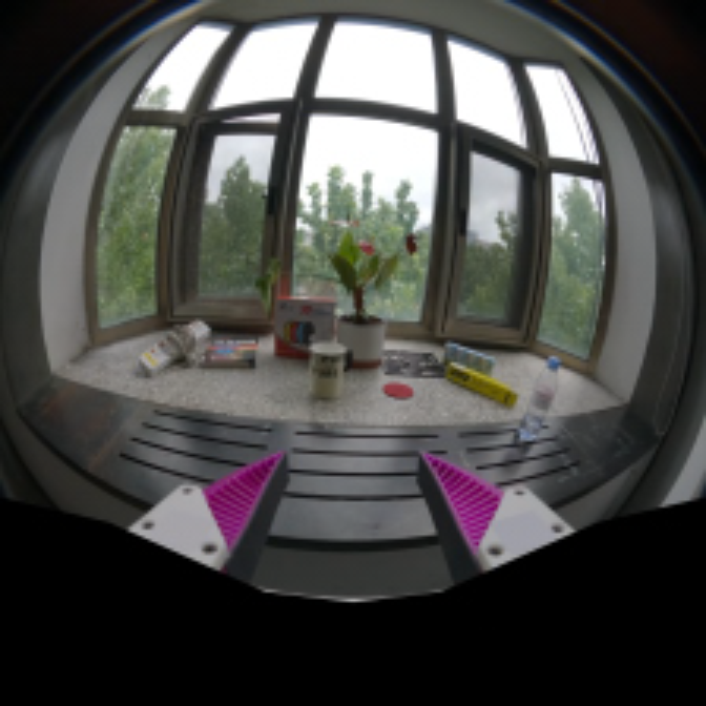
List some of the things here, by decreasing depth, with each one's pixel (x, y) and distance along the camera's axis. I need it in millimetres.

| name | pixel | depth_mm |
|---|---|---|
| potted plant | [357, 266] | 1028 |
| red and white box | [300, 323] | 932 |
| small flat box | [222, 351] | 897 |
| yellow box | [468, 376] | 836 |
| red coaster | [395, 389] | 790 |
| white cup | [329, 360] | 671 |
| clear plastic water bottle | [546, 386] | 518 |

